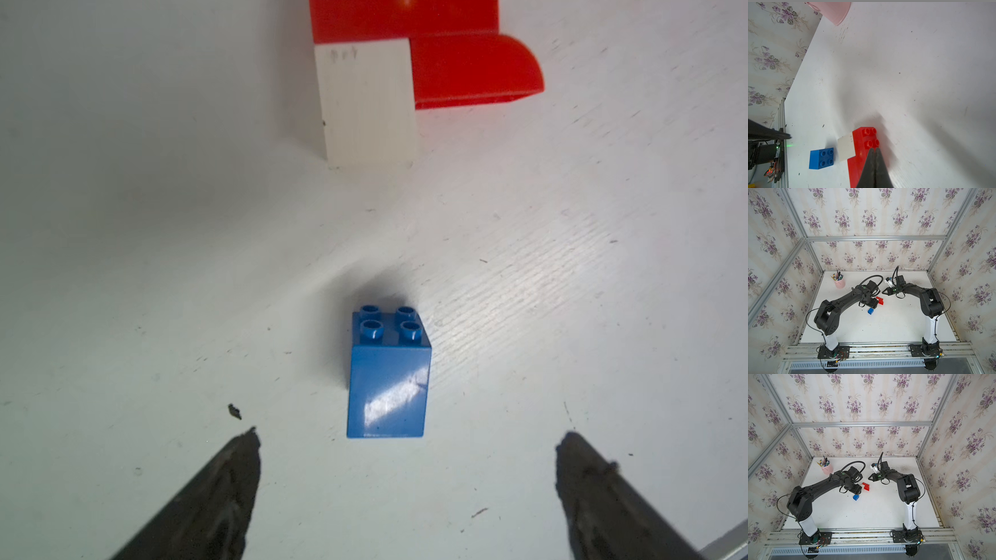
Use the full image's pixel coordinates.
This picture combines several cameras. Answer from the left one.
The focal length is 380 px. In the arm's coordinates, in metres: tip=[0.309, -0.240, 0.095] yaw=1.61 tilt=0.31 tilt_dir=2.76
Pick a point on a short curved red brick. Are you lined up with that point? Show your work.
Short curved red brick: pixel (473, 72)
Going straight down, the gripper lands at: (391, 351)
Gap right in the image: about 0.031 m
Gap up in the image: about 0.096 m
Image right, in the arm's axes = (cos(yaw), sin(yaw)) = (cos(1.61), sin(1.61)) = (-0.039, 0.999)
Image up, in the arm's axes = (-sin(yaw), cos(yaw)) = (-0.999, -0.039)
Move = gap right * image right + gap up * image up = 0.031 * (-0.039, 0.999) + 0.096 * (-0.999, -0.039) = (-0.097, 0.027) m
Target = tip + move = (0.309, -0.240) + (-0.097, 0.027) = (0.212, -0.213) m
Length of the move = sqrt((-0.097)^2 + 0.027^2) = 0.101 m
Lined up (within 0.02 m)? 0.101 >= 0.02, so no
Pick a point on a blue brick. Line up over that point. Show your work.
Blue brick: pixel (387, 374)
Going straight down, the gripper lands at: (391, 351)
Gap right in the image: about -0.001 m
Gap up in the image: about -0.009 m
Image right, in the arm's axes = (cos(yaw), sin(yaw)) = (cos(1.61), sin(1.61)) = (-0.039, 0.999)
Image up, in the arm's axes = (-sin(yaw), cos(yaw)) = (-0.999, -0.039)
Move = gap right * image right + gap up * image up = -0.001 * (-0.039, 0.999) + (-0.009) * (-0.999, -0.039) = (0.009, -0.001) m
Target = tip + move = (0.309, -0.240) + (0.009, -0.001) = (0.318, -0.241) m
Length of the move = sqrt(0.009^2 + (-0.001)^2) = 0.009 m
Lined up already (within 0.02 m)? 0.009 < 0.02, so yes
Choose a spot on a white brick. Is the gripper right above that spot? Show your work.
White brick: pixel (365, 104)
Going straight down, the gripper lands at: (391, 351)
Gap right in the image: about -0.008 m
Gap up in the image: about 0.085 m
Image right, in the arm's axes = (cos(yaw), sin(yaw)) = (cos(1.61), sin(1.61)) = (-0.039, 0.999)
Image up, in the arm's axes = (-sin(yaw), cos(yaw)) = (-0.999, -0.039)
Move = gap right * image right + gap up * image up = -0.008 * (-0.039, 0.999) + 0.085 * (-0.999, -0.039) = (-0.085, -0.011) m
Target = tip + move = (0.309, -0.240) + (-0.085, -0.011) = (0.224, -0.251) m
Length of the move = sqrt((-0.085)^2 + (-0.011)^2) = 0.086 m
Lined up (within 0.02 m)? 0.086 >= 0.02, so no
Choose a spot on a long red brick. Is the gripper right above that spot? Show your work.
Long red brick: pixel (402, 5)
Going straight down, the gripper lands at: (391, 351)
Gap right in the image: about 0.006 m
Gap up in the image: about 0.116 m
Image right, in the arm's axes = (cos(yaw), sin(yaw)) = (cos(1.61), sin(1.61)) = (-0.039, 0.999)
Image up, in the arm's axes = (-sin(yaw), cos(yaw)) = (-0.999, -0.039)
Move = gap right * image right + gap up * image up = 0.006 * (-0.039, 0.999) + 0.116 * (-0.999, -0.039) = (-0.116, 0.001) m
Target = tip + move = (0.309, -0.240) + (-0.116, 0.001) = (0.193, -0.239) m
Length of the move = sqrt((-0.116)^2 + 0.001^2) = 0.116 m
Lined up (within 0.02 m)? 0.116 >= 0.02, so no
